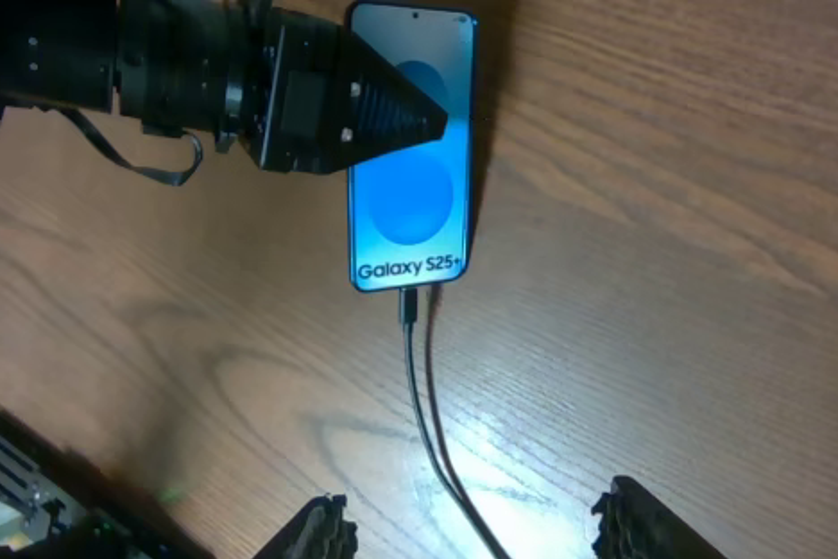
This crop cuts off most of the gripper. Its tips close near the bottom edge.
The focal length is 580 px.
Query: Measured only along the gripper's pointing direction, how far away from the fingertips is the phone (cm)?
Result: Approximately 27.4 cm
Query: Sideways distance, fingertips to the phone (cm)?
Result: Left 2.8 cm
